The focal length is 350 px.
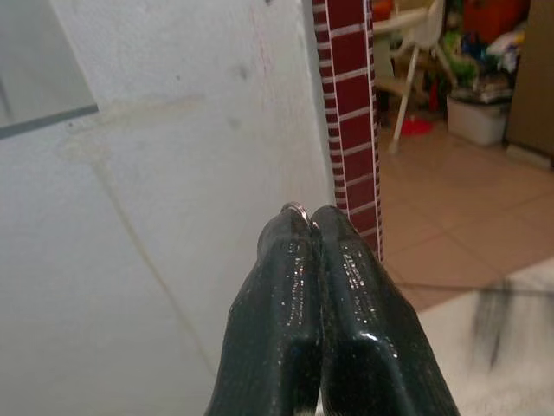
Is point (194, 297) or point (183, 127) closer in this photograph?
point (183, 127)

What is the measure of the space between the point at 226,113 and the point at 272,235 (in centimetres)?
38.5

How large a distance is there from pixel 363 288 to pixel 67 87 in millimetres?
420

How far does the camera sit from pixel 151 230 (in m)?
0.486

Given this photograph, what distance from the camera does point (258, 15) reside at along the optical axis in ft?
1.317

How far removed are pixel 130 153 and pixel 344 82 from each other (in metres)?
0.281

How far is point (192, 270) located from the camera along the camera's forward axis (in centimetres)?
53.7

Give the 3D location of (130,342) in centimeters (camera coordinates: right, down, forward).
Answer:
(-24.0, 22.8, 56.7)

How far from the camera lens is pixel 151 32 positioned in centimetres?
37.9

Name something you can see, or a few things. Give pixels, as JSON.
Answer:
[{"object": "thin silver key ring", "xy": [295, 209]}]

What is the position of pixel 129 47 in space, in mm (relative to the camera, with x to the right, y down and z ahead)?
(-161, -169, 378)

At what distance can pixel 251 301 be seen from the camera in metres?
0.063

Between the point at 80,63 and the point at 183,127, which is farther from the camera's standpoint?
the point at 183,127

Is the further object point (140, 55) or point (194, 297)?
point (194, 297)

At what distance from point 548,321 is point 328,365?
1.168 m

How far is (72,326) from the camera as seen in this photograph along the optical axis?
1.707 feet

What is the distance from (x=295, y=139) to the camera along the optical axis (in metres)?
0.483

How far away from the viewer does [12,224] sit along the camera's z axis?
1.404ft
